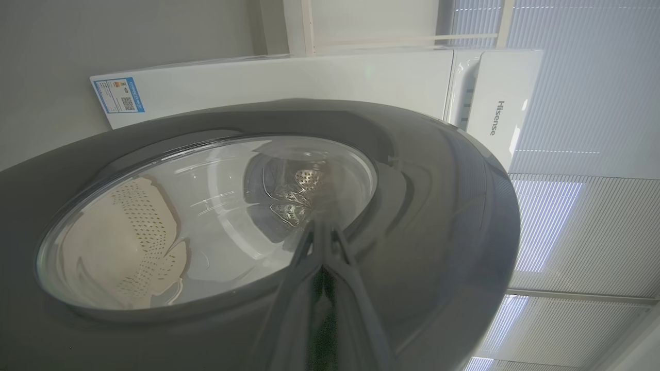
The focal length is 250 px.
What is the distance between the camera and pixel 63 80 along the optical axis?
430mm

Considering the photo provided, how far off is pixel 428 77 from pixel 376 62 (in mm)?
77

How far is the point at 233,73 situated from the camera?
0.427 metres

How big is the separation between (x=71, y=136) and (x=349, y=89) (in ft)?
1.699

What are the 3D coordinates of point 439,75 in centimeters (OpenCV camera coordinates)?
(15.5, -14.9, 35.6)

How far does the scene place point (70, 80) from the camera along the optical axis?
44.0 cm

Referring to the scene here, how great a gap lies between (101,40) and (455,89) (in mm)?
668

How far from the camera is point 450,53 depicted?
0.339 metres

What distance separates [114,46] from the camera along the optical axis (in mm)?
500

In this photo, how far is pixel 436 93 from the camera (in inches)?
14.57

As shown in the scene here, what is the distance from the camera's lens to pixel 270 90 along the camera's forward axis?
416mm

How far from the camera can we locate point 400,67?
36.3cm

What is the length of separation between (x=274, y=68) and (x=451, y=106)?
27.7 cm

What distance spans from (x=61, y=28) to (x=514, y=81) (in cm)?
74.6

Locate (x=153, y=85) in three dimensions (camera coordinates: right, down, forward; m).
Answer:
(-0.350, -0.189, 0.493)

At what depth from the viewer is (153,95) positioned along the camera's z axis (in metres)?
0.504

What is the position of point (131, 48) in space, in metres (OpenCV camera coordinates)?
(-0.420, -0.281, 0.520)

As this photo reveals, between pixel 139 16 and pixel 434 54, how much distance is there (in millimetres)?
615
